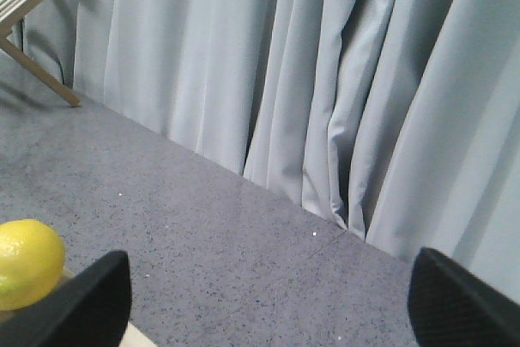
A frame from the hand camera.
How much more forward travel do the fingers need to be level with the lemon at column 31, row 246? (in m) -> 0.179 m
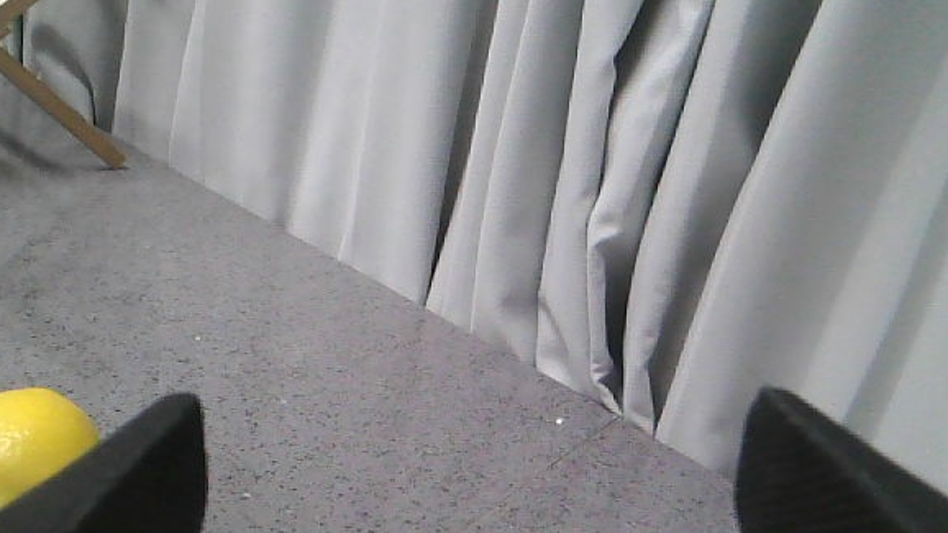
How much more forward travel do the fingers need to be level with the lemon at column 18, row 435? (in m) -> 0.183 m
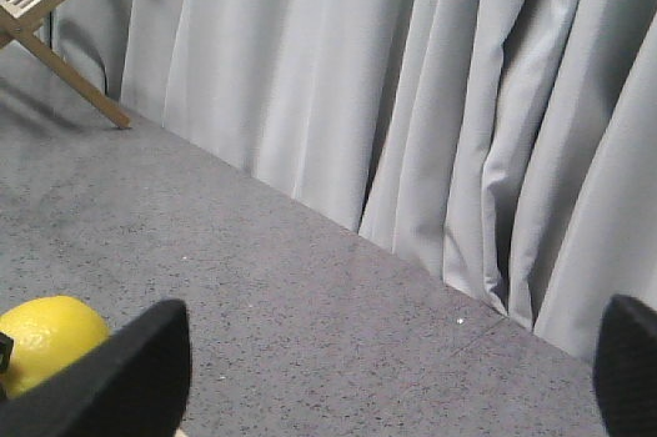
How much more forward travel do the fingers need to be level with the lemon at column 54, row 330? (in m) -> 0.185 m
